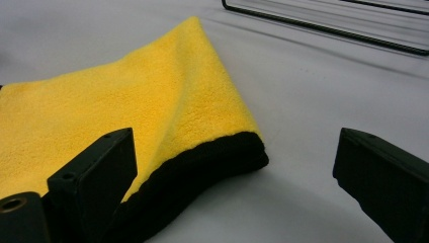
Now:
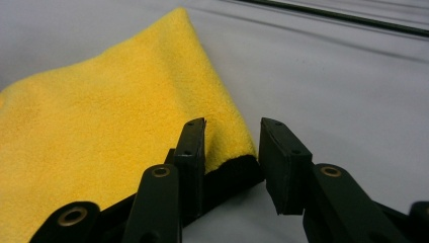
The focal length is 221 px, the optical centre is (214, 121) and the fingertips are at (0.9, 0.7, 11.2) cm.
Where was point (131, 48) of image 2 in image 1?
[150, 52]
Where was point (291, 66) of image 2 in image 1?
[296, 74]
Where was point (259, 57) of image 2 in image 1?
[267, 65]
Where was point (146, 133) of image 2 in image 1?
[163, 125]
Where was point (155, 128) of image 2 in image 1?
[171, 120]
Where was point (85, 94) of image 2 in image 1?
[111, 92]
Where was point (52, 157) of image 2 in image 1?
[78, 144]
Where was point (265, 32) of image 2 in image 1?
[273, 44]
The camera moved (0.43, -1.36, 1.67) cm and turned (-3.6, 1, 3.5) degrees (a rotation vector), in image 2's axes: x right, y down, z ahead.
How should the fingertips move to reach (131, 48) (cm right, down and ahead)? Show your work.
Same point in image 1: (150, 52)
Lens distortion: small
With the camera's turn undone = (150, 52) rotated by (3.6, -1, -3.5) degrees = (140, 40)
Shift in x = 140 − 131 = 9 px, too small to triangulate
Estimated depth ≈ 19.1 cm
Right of the camera = (x − centre x) × depth / focal length = (131 − 214) × 19.1 / 221 = -7.2 cm
Down from the camera = (y − centre y) × depth / focal length = (48 − 121) × 19.1 / 221 = -6.3 cm
Offset = (right, down, depth) − fingertips = (-7.2, -6.3, 19.1) − (0.9, 0.7, 11.2) = (-8.1, -7.0, 7.9) cm
Between the fingers? no
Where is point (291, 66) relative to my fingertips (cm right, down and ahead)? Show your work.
Same point in image 1: (296, 74)
Lens distortion: small
With the camera's turn undone = (296, 74) rotated by (3.6, -1, -3.5) degrees = (289, 55)
Shift in y = 55 − 66 = -11 px
Pixels from centre = 55 − 121 = -66 px
Depth = (focal length × move down − pixels from centre × move ahead) / shift = (221 × (-1.36) − (-66) × 1.67) / (-11) = (-300.56 − (-110.22)) / (-11) = -190.34 / (-11) = 17.3 cm
Right of the camera ≈ 6.2 cm
Down from the camera ≈ -4.4 cm
Offset = (right, down, depth) − fingertips = (6.2, -4.4, 17.3) − (0.9, 0.7, 11.2) = (5.3, -5.1, 6.1) cm
Between the fingers? no
